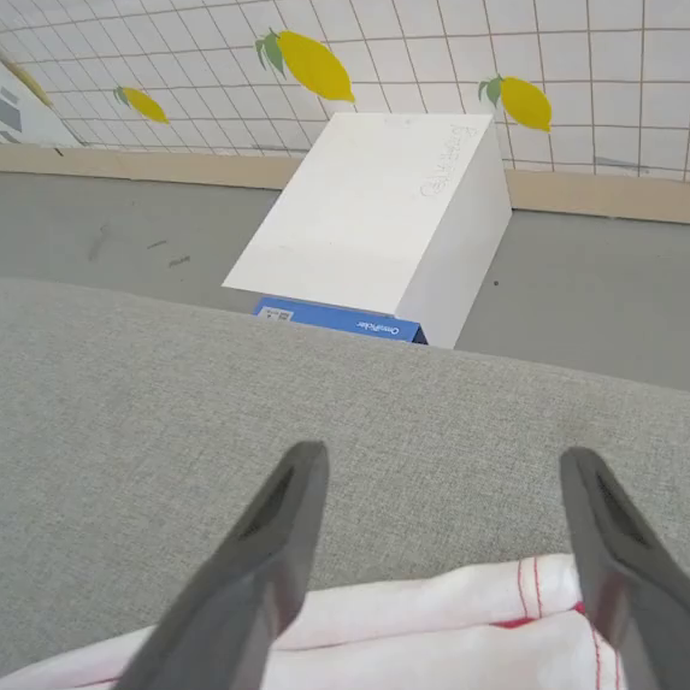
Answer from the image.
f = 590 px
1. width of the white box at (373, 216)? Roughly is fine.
0.27 meters
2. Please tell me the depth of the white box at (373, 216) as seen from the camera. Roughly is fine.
0.64 meters
